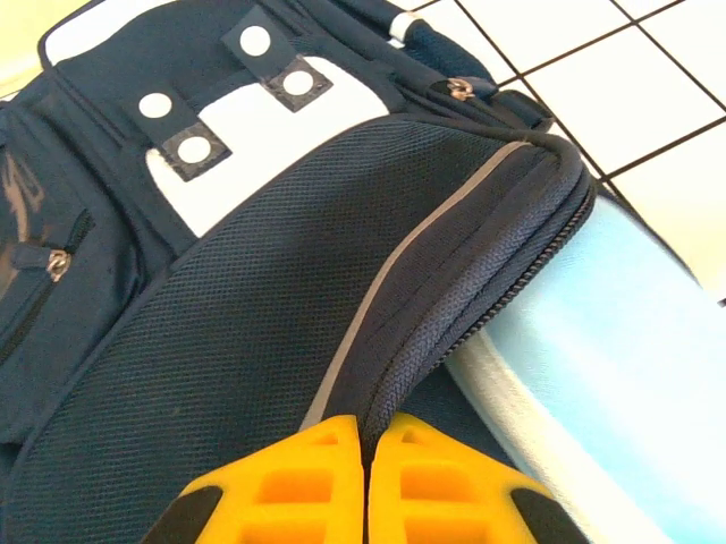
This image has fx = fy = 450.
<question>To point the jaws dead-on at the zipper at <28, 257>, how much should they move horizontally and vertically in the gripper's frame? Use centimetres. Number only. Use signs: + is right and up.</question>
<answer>[-17.7, -2.4]</answer>
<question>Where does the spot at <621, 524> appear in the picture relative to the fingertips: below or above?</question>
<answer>below</answer>
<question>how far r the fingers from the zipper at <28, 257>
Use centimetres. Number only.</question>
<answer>22.9</answer>
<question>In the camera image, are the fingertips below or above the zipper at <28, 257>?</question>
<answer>below</answer>
